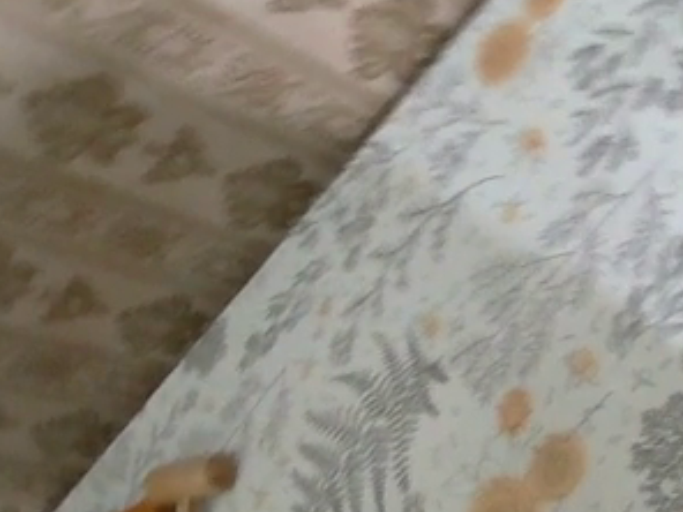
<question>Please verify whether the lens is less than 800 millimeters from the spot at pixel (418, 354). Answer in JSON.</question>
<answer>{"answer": true}</answer>
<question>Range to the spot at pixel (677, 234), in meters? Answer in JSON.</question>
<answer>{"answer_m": 0.405}</answer>
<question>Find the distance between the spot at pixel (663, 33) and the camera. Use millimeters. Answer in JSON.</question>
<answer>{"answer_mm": 441}</answer>
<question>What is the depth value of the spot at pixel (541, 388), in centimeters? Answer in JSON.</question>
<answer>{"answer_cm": 44.1}</answer>
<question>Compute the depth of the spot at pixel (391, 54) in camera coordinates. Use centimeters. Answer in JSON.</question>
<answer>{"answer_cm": 57.7}</answer>
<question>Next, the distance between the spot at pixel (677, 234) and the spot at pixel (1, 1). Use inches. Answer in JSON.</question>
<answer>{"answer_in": 14.2}</answer>
